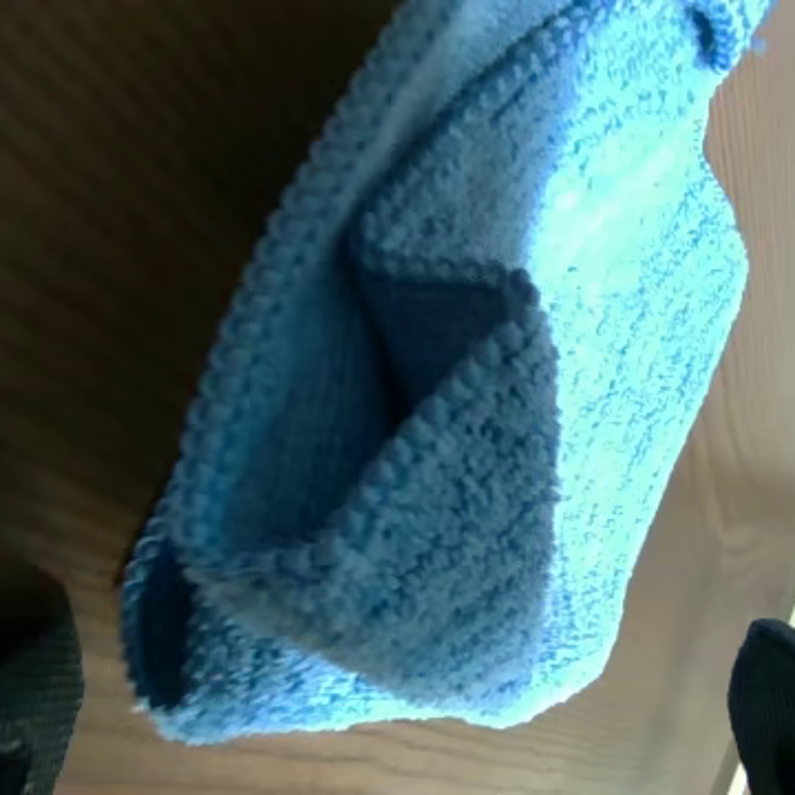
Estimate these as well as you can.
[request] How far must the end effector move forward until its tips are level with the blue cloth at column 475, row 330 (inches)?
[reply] 0.2 inches
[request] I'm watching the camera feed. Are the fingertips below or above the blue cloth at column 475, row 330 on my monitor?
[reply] below
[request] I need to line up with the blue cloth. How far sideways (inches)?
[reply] 0.4 inches right
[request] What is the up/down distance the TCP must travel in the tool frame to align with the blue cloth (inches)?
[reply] 1.7 inches up
